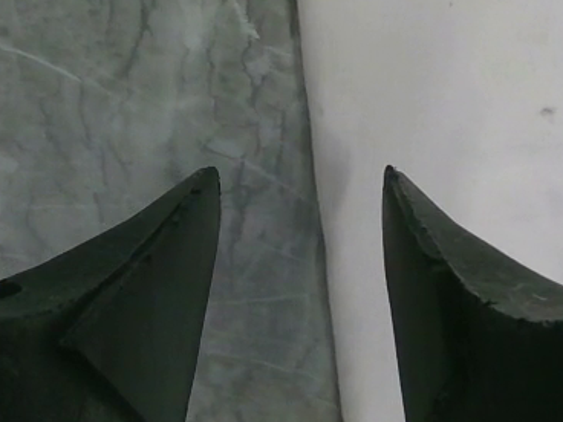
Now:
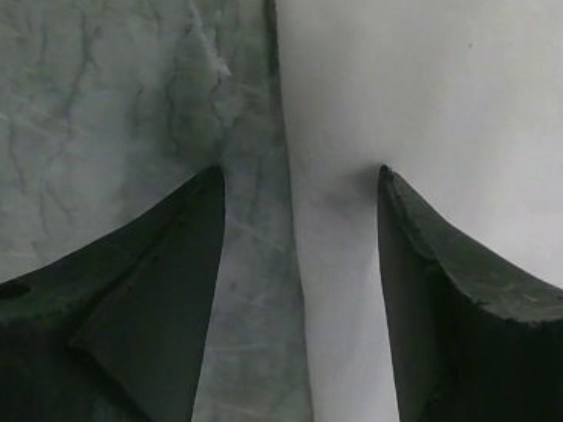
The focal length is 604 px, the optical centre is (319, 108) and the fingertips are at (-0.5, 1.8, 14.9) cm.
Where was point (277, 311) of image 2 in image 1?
[302, 261]
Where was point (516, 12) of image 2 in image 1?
out of view
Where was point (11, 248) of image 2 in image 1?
[76, 200]
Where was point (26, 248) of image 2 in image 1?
[89, 200]
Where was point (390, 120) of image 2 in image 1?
[391, 75]
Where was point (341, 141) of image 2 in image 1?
[352, 96]
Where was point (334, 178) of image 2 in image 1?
[347, 131]
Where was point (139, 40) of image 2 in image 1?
[187, 10]
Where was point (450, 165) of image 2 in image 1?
[444, 113]
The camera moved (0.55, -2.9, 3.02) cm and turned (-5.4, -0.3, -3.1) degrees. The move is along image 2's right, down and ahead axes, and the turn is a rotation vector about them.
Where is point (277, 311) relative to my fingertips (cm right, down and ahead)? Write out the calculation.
Same point in image 1: (302, 261)
Lens distortion: small
Corrected for the turn = (302, 261) rotated by (5.4, 0.3, 3.1) degrees = (299, 201)
Parallax in y = 201 − 311 = -110 px
Pixels from centre = 201 − 108 = 93 px
Depth = (focal length × move down − pixels from centre × move ahead) ÷ parallax = (604 × (-2.9) − 93 × 3.02) ÷ (-110) = (-1751.6 − 280.86) ÷ (-110) = -2032.46 ÷ (-110) = 18.5 cm
Right of the camera = (x − centre x) × depth ÷ focal length = (277 − 319) × 18.5 ÷ 604 = -1.3 cm
Down from the camera = (y − centre y) × depth ÷ focal length = (311 − 108) × 18.5 ÷ 604 = 6.2 cm
Offset = (right, down, depth) − fingertips = (-1.3, 6.2, 18.5) − (-0.5, 1.8, 14.9) = (-0.8, 4.4, 3.6) cm
Between the fingers? no
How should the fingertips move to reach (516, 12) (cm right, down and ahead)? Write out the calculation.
Same point in image 1: out of view, so can't triangulate
Depth by eye ≈ 13.9 cm
Right of the camera = (x − centre x) × depth ÷ focal length = (516 − 319) × 13.9 ÷ 604 = 4.5 cm
Down from the camera = (y − centre y) × depth ÷ focal length = (12 − 108) × 13.9 ÷ 604 = -2.2 cm
Offset = (right, down, depth) − fingertips = (4.5, -2.2, 13.9) − (-0.5, 1.8, 14.9) = (5.0, -4.0, -1.0) cm
Between the fingers? no
